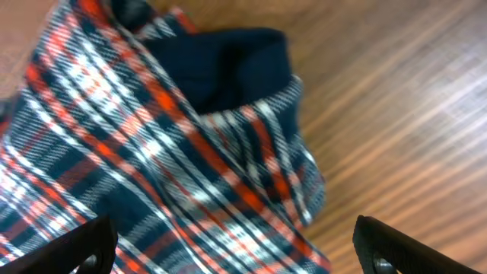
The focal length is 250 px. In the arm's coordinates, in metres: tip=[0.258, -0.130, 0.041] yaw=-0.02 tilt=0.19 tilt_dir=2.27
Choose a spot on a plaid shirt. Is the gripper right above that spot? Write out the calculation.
Plaid shirt: pixel (203, 182)
Spot straight below the gripper: (246, 198)
Gap right in the picture ~ -0.020 m
Gap up in the picture ~ 0.008 m
Picture right, in the arm's axes = (cos(yaw), sin(yaw)) = (cos(-0.02), sin(-0.02)) = (1.000, -0.020)
Picture up, in the arm's axes = (-sin(yaw), cos(yaw)) = (0.020, 1.000)
Move = gap right * picture right + gap up * picture up = -0.020 * (1.000, -0.020) + 0.008 * (0.020, 1.000) = (-0.020, 0.008) m
Goal = tip + move = (0.258, -0.130) + (-0.020, 0.008) = (0.238, -0.122) m
Length of the move = sqrt((-0.020)**2 + 0.008**2) = 0.022 m
Lined up (within 0.02 m)? 0.022 >= 0.02, so no
